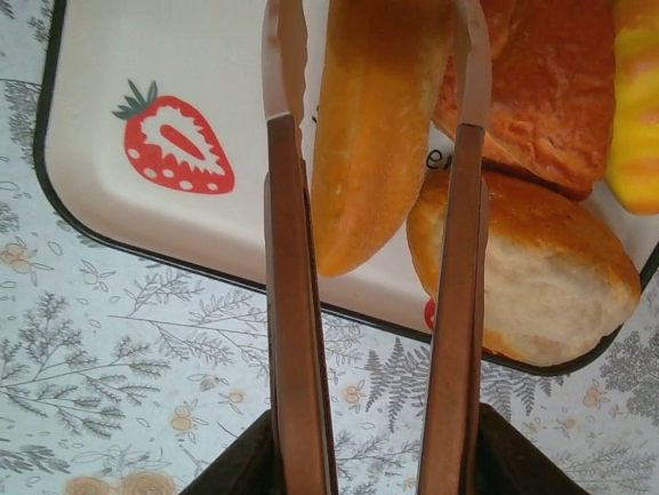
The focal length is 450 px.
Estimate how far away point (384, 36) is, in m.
0.165
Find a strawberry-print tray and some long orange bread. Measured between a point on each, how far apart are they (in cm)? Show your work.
Strawberry-print tray: pixel (163, 183), depth ~ 24.0 cm
Long orange bread: pixel (386, 50), depth ~ 16.7 cm
Difference in the image plane ~ 12.2 cm
Depth difference = 24.0 - 16.7 = 7.3 cm
Distance = sqrt(difference in the image plane**2 + depth difference**2) = sqrt(12.2**2 + 7.3**2) = 14.2 cm
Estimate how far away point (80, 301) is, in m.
0.262
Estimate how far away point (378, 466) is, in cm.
33.2
